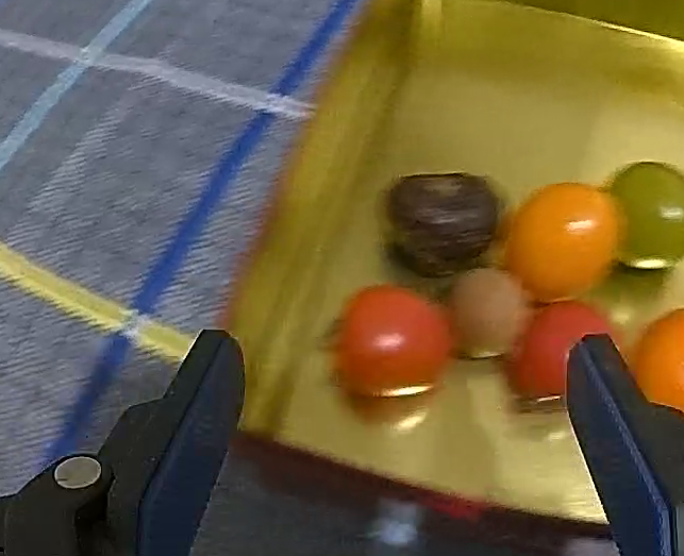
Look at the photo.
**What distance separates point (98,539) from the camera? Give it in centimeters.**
roughly 7.3 cm

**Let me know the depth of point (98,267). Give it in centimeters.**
roughly 22.5 cm

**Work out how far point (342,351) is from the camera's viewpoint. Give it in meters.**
roughly 0.179 m

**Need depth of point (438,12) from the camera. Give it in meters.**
roughly 0.282 m

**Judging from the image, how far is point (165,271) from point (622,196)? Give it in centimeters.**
roughly 15.5 cm

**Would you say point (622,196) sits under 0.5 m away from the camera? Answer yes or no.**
yes

